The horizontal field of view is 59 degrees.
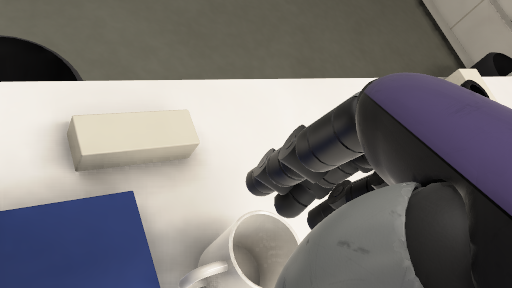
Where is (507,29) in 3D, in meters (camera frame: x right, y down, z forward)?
(1.407, -0.640, 2.517)

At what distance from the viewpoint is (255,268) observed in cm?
53.5

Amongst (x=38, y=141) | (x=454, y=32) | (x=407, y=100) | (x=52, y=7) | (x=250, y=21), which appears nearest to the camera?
(x=407, y=100)

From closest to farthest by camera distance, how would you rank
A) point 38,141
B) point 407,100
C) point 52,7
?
1. point 407,100
2. point 38,141
3. point 52,7

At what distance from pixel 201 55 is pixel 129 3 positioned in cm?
33.5

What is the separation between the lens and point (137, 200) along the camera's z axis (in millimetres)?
514

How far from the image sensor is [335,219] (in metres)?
0.139

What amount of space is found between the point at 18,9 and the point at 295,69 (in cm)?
110.0

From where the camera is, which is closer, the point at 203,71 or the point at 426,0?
the point at 203,71

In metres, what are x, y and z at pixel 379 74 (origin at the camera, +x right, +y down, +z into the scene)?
(0.636, -0.358, 2.317)

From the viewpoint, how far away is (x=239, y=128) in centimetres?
64.4

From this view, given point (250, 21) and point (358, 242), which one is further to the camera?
point (250, 21)

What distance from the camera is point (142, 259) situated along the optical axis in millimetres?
447

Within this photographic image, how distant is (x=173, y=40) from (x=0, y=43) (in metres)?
0.745

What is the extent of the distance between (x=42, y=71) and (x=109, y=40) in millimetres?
467

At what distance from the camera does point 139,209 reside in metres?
0.510

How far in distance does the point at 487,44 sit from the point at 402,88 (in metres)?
2.810

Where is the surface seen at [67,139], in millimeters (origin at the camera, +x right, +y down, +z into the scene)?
(-214, -5, 512)

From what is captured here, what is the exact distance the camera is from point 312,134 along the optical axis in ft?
0.840

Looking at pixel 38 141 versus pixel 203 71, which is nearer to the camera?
pixel 38 141

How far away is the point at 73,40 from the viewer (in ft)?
4.987

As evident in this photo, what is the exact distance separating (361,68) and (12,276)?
2.080 metres

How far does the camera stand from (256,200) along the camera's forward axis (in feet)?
1.947
